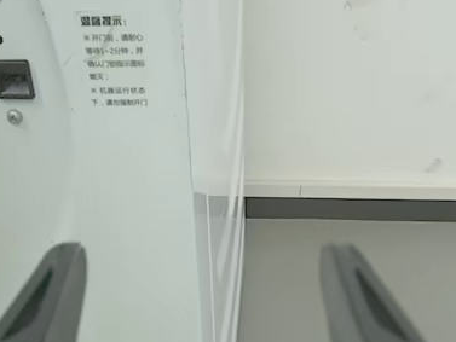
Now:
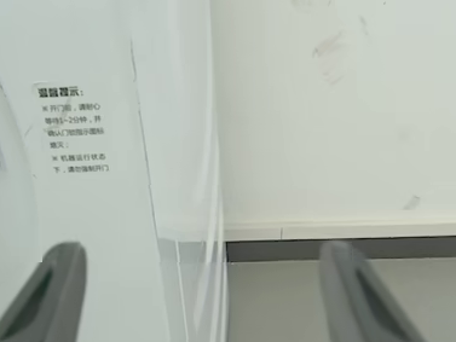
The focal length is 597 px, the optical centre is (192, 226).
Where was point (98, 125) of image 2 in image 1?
[139, 57]
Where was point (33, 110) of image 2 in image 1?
[74, 39]
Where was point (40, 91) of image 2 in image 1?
[82, 19]
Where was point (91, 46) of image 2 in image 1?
out of view
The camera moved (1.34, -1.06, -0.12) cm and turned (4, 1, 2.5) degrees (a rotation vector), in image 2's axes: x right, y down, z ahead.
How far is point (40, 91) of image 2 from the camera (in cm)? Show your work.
Same point in image 1: (82, 19)
Lens distortion: small
With the camera's turn undone = (82, 19) rotated by (-4, -1, -2.5) degrees = (66, 69)
Shift in x = 66 − 40 = 26 px
Pixels from centre = 66 − 192 = -126 px
Depth = (focal length × move right − pixels from centre × move ahead) ÷ shift = (597 × 1.34 − (-126) × (-0.12)) ÷ 26 = (799.98 − 15.12) ÷ 26 = 784.86 ÷ 26 = 30.2 cm
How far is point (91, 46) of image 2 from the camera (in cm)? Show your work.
Same point in image 1: out of view, so can't triangulate
Depth by eye ≈ 28.3 cm
